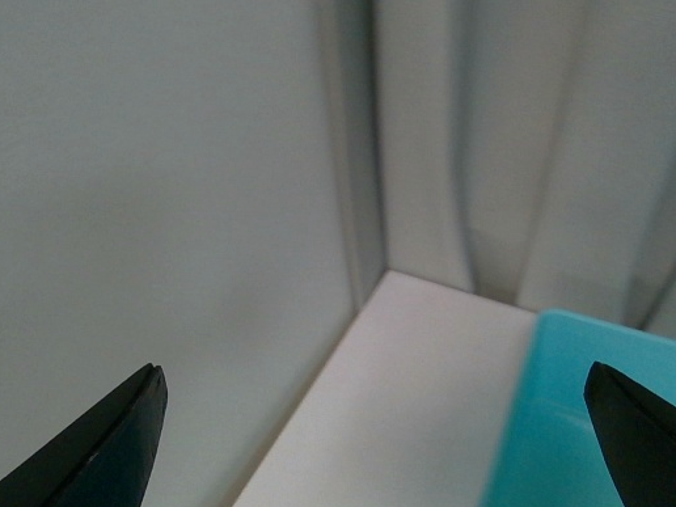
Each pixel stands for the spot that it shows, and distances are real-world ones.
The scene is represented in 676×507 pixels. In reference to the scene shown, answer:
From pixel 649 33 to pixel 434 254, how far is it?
263 millimetres

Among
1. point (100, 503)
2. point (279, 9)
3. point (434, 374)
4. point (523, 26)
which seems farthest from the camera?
point (434, 374)

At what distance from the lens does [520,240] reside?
45.4 centimetres

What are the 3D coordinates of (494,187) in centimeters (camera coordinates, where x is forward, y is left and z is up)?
(43.1, -12.7, 5.3)

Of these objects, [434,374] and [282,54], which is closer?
[282,54]

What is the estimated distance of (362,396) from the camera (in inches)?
17.95

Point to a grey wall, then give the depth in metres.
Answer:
(98, 199), 0.221 metres

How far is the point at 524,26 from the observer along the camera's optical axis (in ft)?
1.098

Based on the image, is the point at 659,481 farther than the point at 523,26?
No

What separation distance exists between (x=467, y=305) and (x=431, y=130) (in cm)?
19.7

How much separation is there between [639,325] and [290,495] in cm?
32.0

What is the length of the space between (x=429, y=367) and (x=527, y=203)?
0.541ft

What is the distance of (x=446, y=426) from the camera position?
426 millimetres

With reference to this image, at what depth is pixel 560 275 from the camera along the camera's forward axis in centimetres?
43.8

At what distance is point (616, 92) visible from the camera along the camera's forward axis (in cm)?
31.3

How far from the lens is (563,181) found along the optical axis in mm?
374

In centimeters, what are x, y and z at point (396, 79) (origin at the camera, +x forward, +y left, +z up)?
(38.4, -4.2, 12.7)

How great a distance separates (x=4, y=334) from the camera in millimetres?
200

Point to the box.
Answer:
[553, 474]
